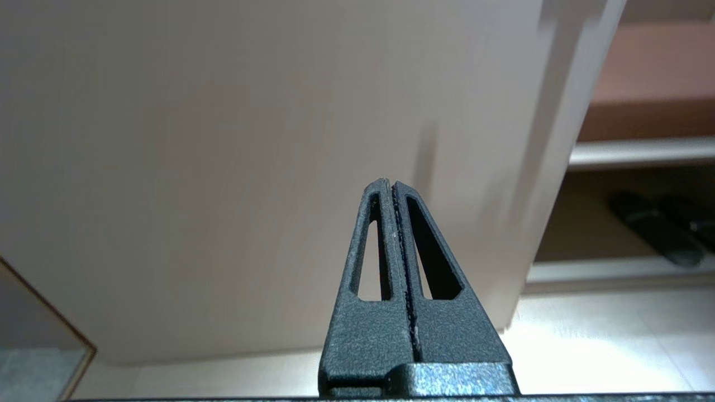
Prompt: quick q: pixel (80, 207) under 10 in from the cam? True or false?
Response: False

Prompt: Can you tell me whether pixel (450, 59) or pixel (235, 156) is closer to the camera? Use a full sentence.
Response: Checking pixel (450, 59) against pixel (235, 156), the one with less depth is pixel (450, 59).

Prompt: How far from the camera would you say pixel (609, 346) is in inches? Use a full sentence.
Response: The depth at pixel (609, 346) is 31.5 in.

Prompt: How far from the camera would you say pixel (452, 42) is in inches? Use a full sentence.
Response: Pixel (452, 42) sits 17.0 in from the camera.

Prompt: Checking: how far is pixel (62, 40) from my camera right now in inches? Use a full sentence.
Response: The depth at pixel (62, 40) is 15.8 in.

Prompt: distance camera pixel (182, 145)
Use inches. Use a full sentence.
Response: Looking through the camera, pixel (182, 145) is about 19.5 in away.

